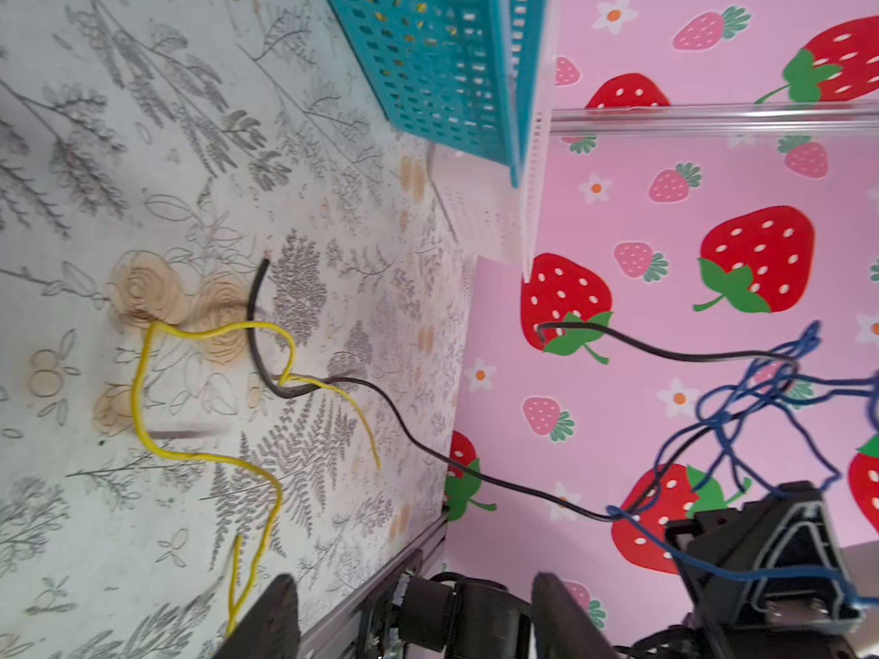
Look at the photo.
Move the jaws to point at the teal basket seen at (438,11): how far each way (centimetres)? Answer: Right 1.3 cm / up 13.2 cm.
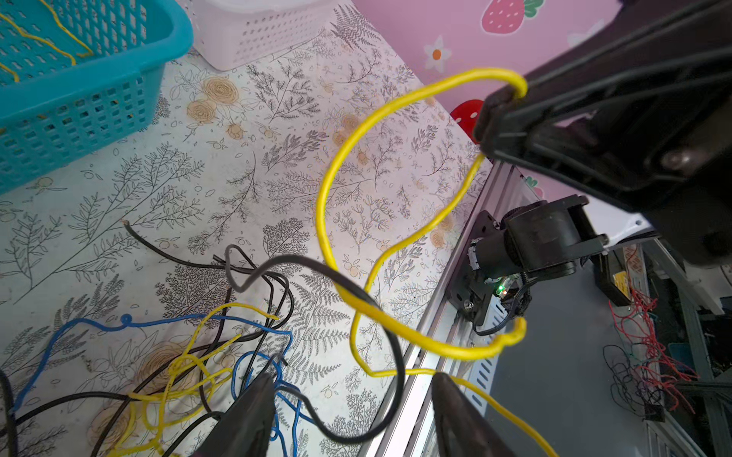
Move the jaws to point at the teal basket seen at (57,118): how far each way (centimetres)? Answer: Left 19.6 cm / up 8.0 cm.
